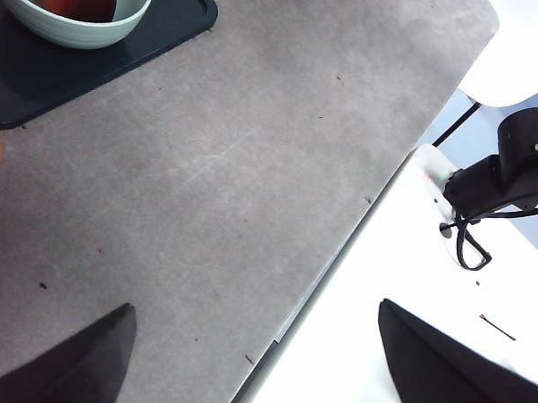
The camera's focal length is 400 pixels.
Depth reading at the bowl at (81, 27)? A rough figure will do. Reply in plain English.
30 centimetres from the camera.

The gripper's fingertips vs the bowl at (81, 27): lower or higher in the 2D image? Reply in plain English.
In the 2D image, the gripper's fingertips appear lower than the bowl at (81, 27).

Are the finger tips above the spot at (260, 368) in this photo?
Yes.

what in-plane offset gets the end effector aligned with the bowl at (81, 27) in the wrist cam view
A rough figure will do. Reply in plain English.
13 centimetres left and 10 centimetres up.

